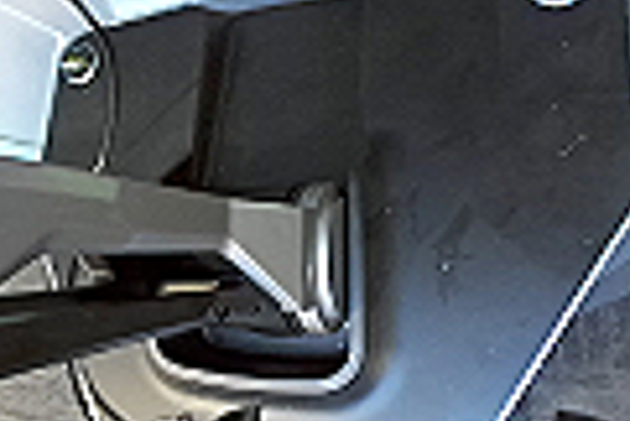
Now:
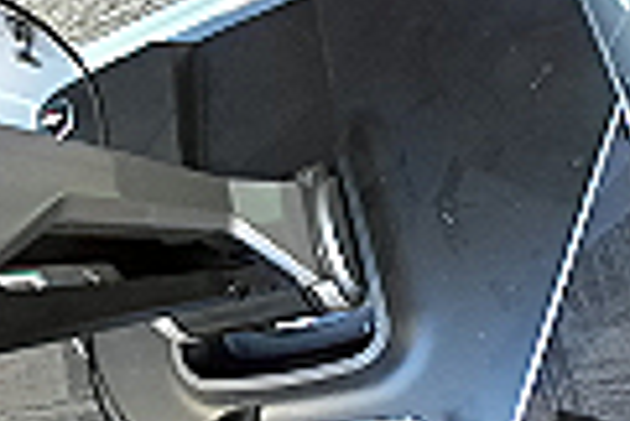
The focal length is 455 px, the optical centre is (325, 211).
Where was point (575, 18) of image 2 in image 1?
[625, 90]
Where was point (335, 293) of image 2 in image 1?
[315, 319]
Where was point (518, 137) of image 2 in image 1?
[535, 201]
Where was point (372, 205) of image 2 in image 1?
[372, 236]
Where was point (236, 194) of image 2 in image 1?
[235, 215]
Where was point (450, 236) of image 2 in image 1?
[442, 283]
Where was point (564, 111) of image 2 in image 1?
[589, 186]
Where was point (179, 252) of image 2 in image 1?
[171, 254]
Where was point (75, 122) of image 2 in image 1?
[97, 70]
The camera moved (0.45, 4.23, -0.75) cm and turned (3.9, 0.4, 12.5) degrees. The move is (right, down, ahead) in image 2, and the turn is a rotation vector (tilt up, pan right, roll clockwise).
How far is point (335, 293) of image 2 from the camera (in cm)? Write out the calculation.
Match in image 1: (315, 319)
Lens distortion: small
Without the rotation = (315, 319) rotated by (-3.9, -0.4, -12.5) degrees = (339, 352)
Shift in y = 352 - 293 = 59 px
Pixels from centre = 352 - 211 = 141 px
Depth = (focal length * move down - pixels from centre * move ahead) / shift = (455 * 4.23 - 141 * (-0.75)) / 59 = (1924.65 - (-105.75)) / 59 = 2030.4 / 59 = 34.4 cm
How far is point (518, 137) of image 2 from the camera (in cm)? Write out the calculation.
Match in image 1: (535, 201)
Lens distortion: small
Without the rotation = (535, 201) rotated by (-3.9, -0.4, -12.5) degrees = (527, 187)
Shift in y = 187 - 137 = 50 px
Pixels from centre = 187 - 211 = -24 px
Depth = (focal length * move down - pixels from centre * move ahead) / shift = (455 * 4.23 - (-24) * (-0.75)) / 50 = (1924.65 - 18) / 50 = 1906.65 / 50 = 38.1 cm
